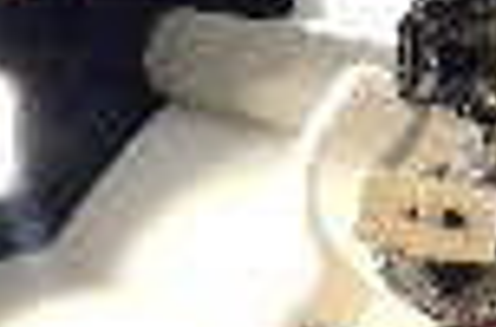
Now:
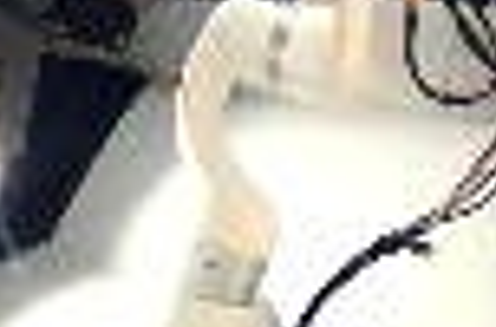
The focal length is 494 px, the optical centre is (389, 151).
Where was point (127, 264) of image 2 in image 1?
[129, 280]
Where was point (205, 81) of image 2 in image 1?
[309, 119]
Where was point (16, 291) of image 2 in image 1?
[15, 290]
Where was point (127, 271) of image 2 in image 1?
[129, 287]
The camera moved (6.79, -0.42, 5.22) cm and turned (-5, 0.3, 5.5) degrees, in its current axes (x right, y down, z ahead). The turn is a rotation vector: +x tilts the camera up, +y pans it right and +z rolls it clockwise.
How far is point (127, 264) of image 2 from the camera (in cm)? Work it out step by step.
In image 1: (129, 280)
Lens distortion: too large to triangulate
Depth ≈ 272.0 cm
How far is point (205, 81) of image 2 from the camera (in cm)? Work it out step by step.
In image 1: (309, 119)
Lens distortion: too large to triangulate
Depth ≈ 37.1 cm
